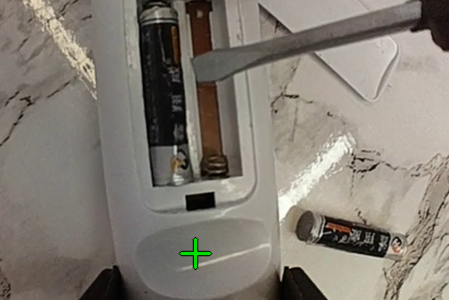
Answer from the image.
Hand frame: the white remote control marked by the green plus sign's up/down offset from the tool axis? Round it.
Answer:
up 0.02 metres
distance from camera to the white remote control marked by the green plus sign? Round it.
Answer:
approx. 0.08 metres
